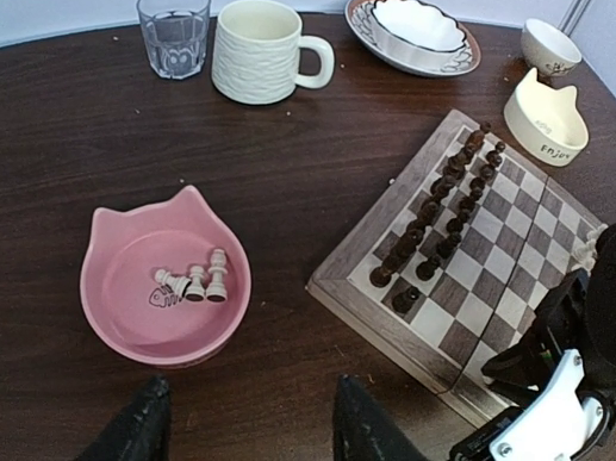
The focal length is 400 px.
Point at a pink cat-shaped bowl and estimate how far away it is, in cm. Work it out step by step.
Location: (157, 329)
Edge pixels: (82, 301), (247, 261)
Apparent size = sqrt((247 - 82)^2 + (301 - 261)^2) = 170 px
Physical size: about 12.5 cm
Depth = focal length * physical size / apparent size = 400 * 12.5 / 170 = 29.4 cm
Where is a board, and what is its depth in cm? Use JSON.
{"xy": [526, 229], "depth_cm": 33.8}
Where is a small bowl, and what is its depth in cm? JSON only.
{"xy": [549, 50], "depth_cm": 48.6}
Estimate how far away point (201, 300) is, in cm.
29.6
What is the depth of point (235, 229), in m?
0.352
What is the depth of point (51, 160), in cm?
38.5
